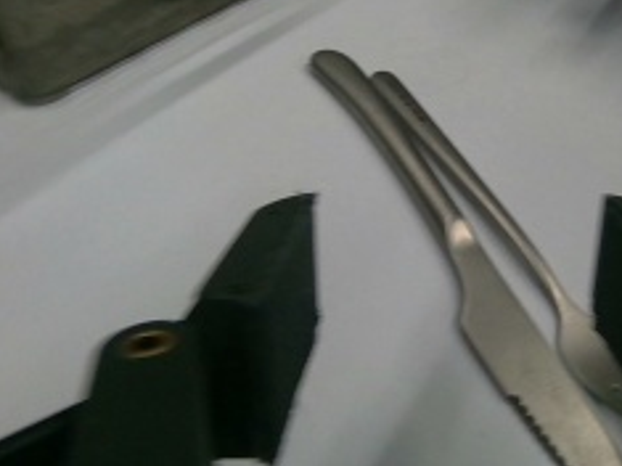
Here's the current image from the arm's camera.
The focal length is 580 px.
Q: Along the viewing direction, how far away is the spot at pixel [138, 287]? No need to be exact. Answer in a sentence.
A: Measured from the camera, the spot at pixel [138, 287] is 18 cm away.
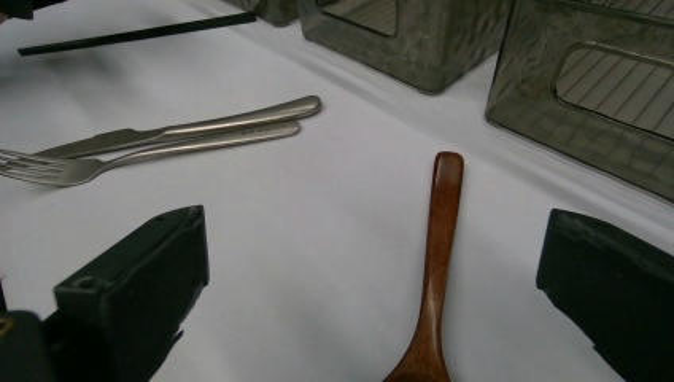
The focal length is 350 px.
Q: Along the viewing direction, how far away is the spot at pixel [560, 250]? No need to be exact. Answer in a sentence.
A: Measured from the camera, the spot at pixel [560, 250] is 8 cm away.
